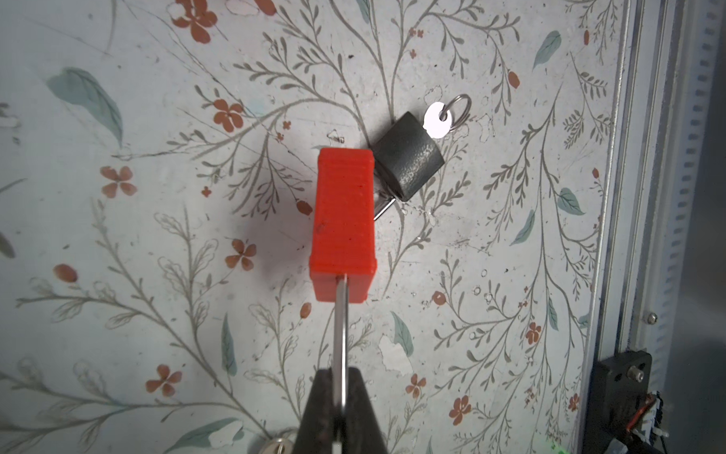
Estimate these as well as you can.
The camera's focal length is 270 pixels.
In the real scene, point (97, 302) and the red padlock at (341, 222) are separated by 0.11 metres, point to point.
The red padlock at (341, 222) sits 0.09 metres from the camera.
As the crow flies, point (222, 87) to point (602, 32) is 0.25 metres.
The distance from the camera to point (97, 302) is 0.10 metres.
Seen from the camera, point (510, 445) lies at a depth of 0.23 metres.
